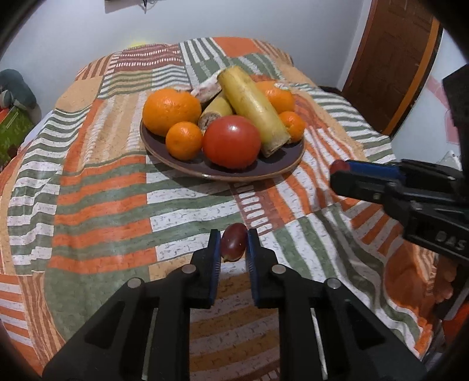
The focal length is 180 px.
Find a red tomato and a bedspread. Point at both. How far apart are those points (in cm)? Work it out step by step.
Red tomato: pixel (232, 139), depth ≈ 13.7 cm
Bedspread: pixel (93, 214), depth ≈ 12.7 cm
Offset in the image plane ≈ 14.2 cm
Depth offset = 13.7 − 12.7 = 1.0 cm
Distance = √(offset in the image plane² + depth offset²) = √(14.2² + 1.0²) = 14.2 cm
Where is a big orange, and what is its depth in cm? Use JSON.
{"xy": [166, 107], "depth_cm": 14.7}
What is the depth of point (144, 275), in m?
0.11
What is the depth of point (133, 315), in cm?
4.5
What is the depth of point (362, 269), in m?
0.12
